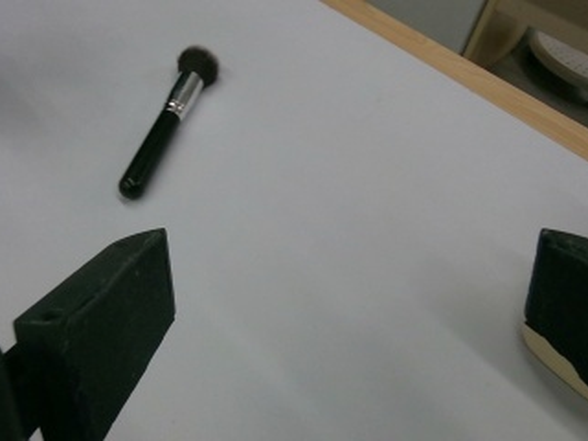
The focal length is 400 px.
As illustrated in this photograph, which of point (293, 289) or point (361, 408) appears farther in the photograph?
point (293, 289)

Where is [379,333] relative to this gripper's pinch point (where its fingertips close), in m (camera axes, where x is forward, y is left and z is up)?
(0.116, -0.035, -0.059)

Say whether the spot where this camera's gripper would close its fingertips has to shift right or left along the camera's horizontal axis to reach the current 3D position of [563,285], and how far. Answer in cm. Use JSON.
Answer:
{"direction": "right", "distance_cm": 4.2}

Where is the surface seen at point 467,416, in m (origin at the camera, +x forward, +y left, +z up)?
(0.204, -0.091, -0.103)

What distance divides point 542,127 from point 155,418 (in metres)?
0.432

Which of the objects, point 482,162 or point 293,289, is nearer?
point 293,289

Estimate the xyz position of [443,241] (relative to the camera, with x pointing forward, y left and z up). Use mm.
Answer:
(275, -105, -15)

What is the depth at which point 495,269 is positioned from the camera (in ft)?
0.869

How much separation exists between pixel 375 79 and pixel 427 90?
52 millimetres

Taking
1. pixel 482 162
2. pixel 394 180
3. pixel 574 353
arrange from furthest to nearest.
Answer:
pixel 482 162 → pixel 394 180 → pixel 574 353

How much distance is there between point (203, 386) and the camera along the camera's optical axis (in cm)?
20.1

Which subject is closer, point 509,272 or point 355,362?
point 355,362

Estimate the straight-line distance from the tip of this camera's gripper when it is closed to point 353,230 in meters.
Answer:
0.162

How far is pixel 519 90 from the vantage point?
1.457ft

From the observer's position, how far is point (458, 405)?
0.207 meters

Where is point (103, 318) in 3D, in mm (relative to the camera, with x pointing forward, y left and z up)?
(68, 32, -16)

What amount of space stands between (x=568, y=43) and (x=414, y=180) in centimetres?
123.3

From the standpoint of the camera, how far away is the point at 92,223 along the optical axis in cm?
25.3

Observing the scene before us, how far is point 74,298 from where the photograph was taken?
0.066 meters

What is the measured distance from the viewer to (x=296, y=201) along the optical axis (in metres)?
0.283

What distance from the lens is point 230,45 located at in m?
0.397

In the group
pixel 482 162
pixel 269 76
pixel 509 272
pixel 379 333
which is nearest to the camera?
pixel 379 333

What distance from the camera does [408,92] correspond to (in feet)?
1.260

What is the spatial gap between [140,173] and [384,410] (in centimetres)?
20.6

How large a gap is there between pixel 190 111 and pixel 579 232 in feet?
1.055

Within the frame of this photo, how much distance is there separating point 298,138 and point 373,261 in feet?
0.406

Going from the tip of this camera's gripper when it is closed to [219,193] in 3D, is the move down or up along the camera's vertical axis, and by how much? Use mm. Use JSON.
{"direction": "up", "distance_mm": 25}
